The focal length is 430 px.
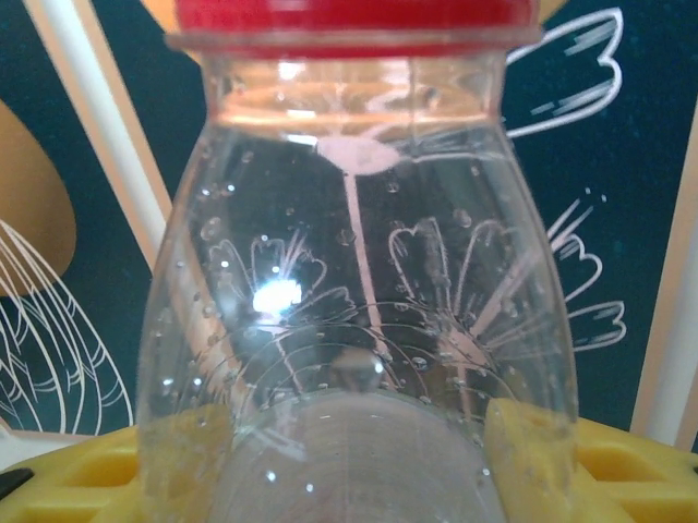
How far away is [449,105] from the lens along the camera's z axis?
16.1 centimetres

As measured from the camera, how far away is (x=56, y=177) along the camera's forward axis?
1.013 feet

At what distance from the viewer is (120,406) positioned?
1.459 feet

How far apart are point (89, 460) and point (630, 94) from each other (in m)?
0.26

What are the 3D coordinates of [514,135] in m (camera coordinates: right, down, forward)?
(0.089, -0.070, 0.230)

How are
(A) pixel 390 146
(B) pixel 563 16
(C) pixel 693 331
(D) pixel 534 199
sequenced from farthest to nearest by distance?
(C) pixel 693 331
(D) pixel 534 199
(B) pixel 563 16
(A) pixel 390 146

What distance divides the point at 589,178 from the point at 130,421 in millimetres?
477

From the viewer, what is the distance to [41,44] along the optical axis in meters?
0.26

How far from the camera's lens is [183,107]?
0.26m

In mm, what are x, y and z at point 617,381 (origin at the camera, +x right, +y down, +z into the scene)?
(188, 81, 299)

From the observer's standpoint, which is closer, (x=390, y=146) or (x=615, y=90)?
(x=390, y=146)

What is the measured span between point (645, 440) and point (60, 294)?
42.8cm

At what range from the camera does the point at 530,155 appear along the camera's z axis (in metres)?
0.23

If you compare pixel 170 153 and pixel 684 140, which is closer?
pixel 684 140

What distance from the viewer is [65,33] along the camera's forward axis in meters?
0.25

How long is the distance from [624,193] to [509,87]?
8.7 centimetres

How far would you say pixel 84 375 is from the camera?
430mm

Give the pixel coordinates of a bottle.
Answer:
[360, 272]

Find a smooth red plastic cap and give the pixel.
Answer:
(349,13)
